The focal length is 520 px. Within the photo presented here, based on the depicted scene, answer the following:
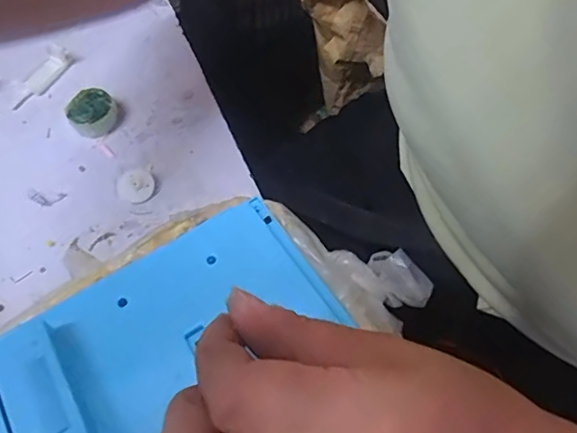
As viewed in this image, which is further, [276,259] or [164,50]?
[164,50]

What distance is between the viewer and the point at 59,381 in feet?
0.674

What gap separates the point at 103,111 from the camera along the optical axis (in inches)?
13.85

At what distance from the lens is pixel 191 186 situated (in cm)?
34.1

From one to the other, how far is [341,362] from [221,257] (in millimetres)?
102

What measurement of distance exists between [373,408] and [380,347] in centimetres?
3.7

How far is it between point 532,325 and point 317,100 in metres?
0.946

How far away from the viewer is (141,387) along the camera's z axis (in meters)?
0.220

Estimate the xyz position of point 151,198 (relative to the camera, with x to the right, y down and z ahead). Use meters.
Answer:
(-0.089, -0.012, 0.334)

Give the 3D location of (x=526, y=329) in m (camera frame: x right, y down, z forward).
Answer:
(0.137, 0.065, 0.310)

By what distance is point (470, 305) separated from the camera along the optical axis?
1.090 ft

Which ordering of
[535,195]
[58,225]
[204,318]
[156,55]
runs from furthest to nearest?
1. [156,55]
2. [58,225]
3. [204,318]
4. [535,195]

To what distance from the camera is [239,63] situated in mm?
1080

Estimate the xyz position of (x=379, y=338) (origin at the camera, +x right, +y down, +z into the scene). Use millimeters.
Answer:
(30, 40, 175)

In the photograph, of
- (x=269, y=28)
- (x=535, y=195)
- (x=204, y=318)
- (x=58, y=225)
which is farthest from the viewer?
(x=269, y=28)

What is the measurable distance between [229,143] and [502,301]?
0.200m

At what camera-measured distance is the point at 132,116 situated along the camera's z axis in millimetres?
369

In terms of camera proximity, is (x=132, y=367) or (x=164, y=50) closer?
(x=132, y=367)

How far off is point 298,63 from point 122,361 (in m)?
1.002

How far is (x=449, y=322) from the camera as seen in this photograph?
335mm

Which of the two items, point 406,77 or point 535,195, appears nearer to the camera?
point 535,195

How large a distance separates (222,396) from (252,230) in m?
0.127

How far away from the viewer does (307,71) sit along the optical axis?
115.3 centimetres
